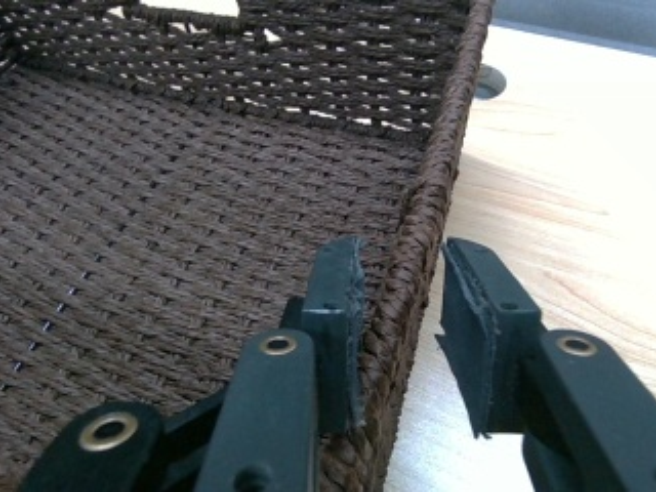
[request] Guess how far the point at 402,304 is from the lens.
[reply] Approximately 9.7 cm.
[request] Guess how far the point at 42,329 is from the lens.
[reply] Approximately 23.2 cm.
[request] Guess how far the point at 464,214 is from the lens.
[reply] Approximately 26.4 cm.
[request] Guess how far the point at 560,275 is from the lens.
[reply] Approximately 23.2 cm.
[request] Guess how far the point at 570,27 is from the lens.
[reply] Approximately 135.9 cm.
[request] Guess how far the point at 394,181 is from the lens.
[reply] Approximately 26.2 cm.
